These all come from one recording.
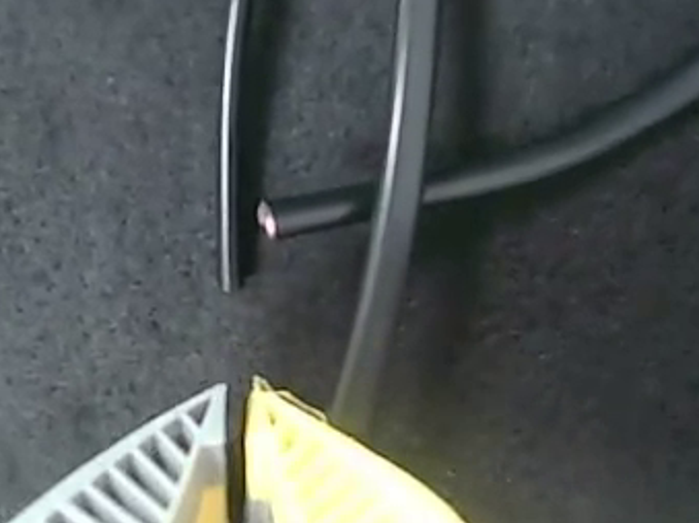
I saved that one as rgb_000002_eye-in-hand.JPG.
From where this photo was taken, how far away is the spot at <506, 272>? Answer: 12.4 cm
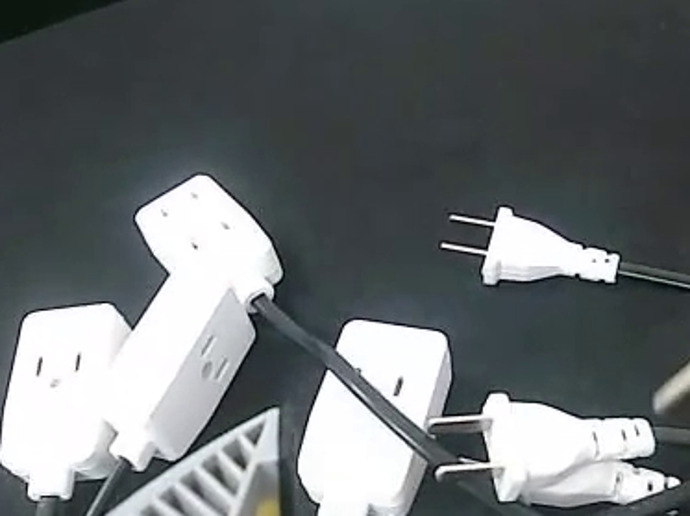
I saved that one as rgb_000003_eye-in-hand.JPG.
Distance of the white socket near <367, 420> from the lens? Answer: 21.7 cm
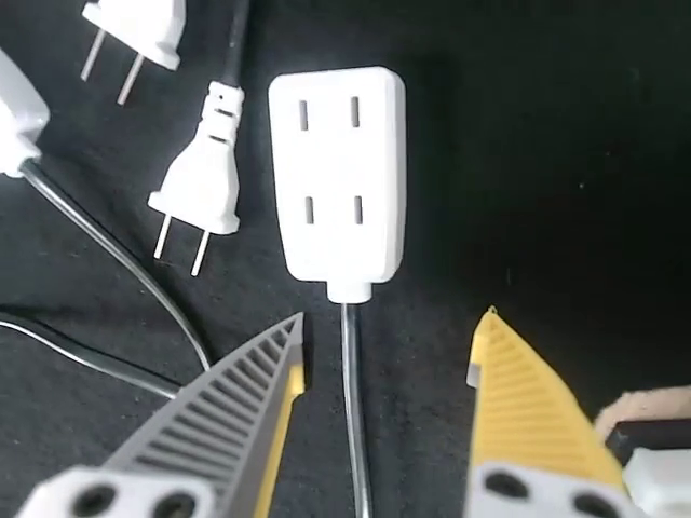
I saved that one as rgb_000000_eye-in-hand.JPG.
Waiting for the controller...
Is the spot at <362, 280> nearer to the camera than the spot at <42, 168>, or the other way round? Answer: the spot at <362, 280>
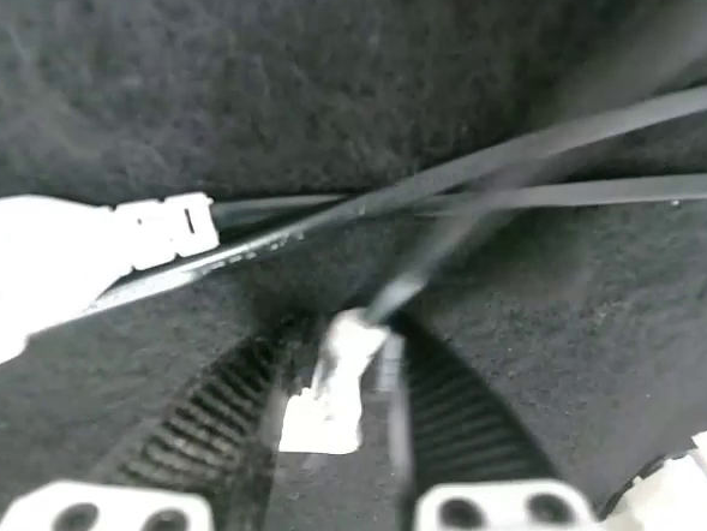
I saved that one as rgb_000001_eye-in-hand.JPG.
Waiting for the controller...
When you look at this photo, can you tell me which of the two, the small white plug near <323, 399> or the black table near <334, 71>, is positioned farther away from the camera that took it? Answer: the small white plug
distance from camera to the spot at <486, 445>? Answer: 9.0 cm
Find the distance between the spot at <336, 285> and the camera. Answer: 11.2 cm
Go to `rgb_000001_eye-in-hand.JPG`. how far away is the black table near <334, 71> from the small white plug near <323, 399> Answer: 7.7 cm
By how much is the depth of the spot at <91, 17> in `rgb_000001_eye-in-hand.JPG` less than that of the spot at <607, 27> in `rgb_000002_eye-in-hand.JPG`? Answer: 4.6 cm
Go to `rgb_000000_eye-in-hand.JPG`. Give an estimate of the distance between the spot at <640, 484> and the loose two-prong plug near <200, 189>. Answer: 14.3 cm
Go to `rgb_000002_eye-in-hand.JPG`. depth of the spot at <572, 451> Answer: 12.8 cm
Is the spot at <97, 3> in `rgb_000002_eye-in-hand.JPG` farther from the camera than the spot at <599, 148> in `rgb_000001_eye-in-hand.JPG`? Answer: yes
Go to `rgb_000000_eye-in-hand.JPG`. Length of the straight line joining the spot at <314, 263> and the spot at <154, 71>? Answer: 7.6 cm
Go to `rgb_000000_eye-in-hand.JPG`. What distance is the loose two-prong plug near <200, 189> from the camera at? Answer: 14.4 cm
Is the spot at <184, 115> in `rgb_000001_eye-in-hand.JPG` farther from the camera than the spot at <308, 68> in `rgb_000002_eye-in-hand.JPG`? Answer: no
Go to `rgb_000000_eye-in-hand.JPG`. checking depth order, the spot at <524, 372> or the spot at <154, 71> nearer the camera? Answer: the spot at <524, 372>
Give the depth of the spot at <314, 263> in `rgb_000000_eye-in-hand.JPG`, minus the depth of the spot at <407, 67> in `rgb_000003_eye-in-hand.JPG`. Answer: -21.9 cm
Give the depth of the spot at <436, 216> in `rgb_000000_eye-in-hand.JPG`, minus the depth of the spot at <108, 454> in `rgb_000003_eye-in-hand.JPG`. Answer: -9.8 cm
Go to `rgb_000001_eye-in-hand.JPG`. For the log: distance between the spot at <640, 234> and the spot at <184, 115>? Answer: 9.5 cm
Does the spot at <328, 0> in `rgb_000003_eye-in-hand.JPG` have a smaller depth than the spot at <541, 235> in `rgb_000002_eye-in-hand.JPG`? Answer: no
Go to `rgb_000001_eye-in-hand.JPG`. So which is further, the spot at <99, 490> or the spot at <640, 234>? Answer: the spot at <640, 234>
